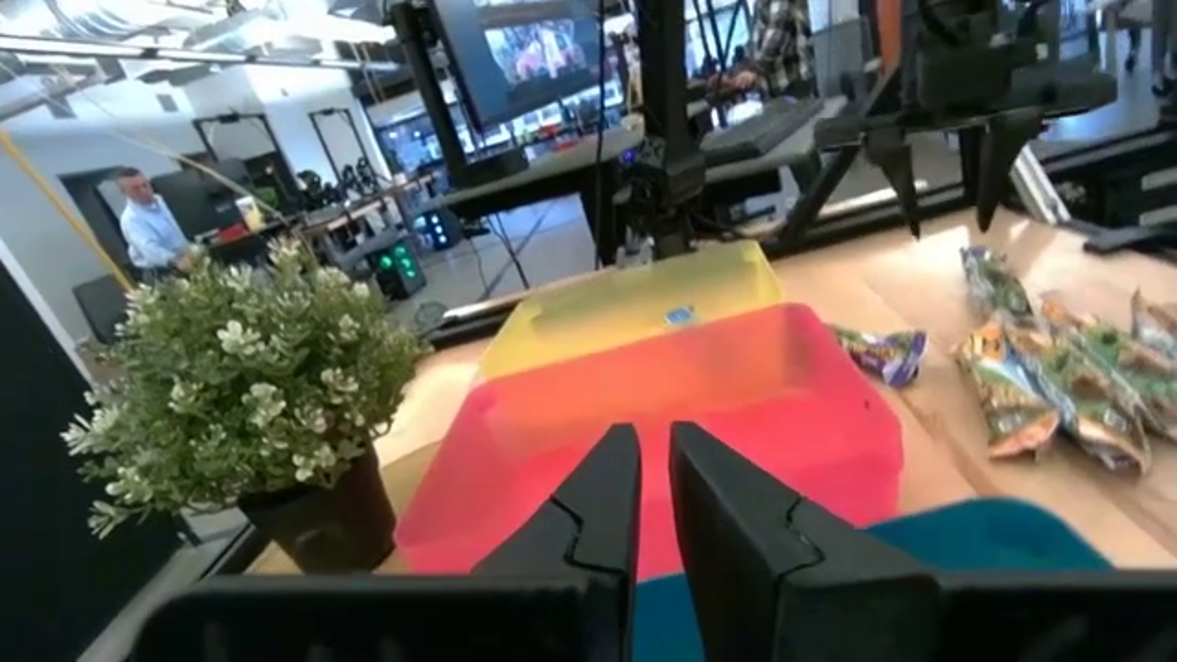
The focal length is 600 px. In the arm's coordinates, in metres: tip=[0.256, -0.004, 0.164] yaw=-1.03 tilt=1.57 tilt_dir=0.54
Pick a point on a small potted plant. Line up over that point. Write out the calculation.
Small potted plant: pixel (263, 357)
Going straight down, the gripper lands: below the image
Offset right in the image ≈ -0.199 m
Offset up in the image ≈ 0.200 m
Image right, in the arm's axes = (cos(yaw), sin(yaw)) = (cos(-1.03), sin(-1.03)) = (0.515, -0.857)
Image up, in the arm's axes = (-sin(yaw), cos(yaw)) = (0.857, 0.515)
Move = offset right × image right + offset up × image up = -0.199 × (0.515, -0.857) + 0.200 × (0.857, 0.515) = (0.069, 0.274) m
New position = tip + move = (0.256, -0.004) + (0.069, 0.274) = (0.325, 0.270) m
Length of the move = √(0.069² + 0.274²) = 0.283 m
Already lined up (within 0.02 m)? 0.283 ≥ 0.02, so no
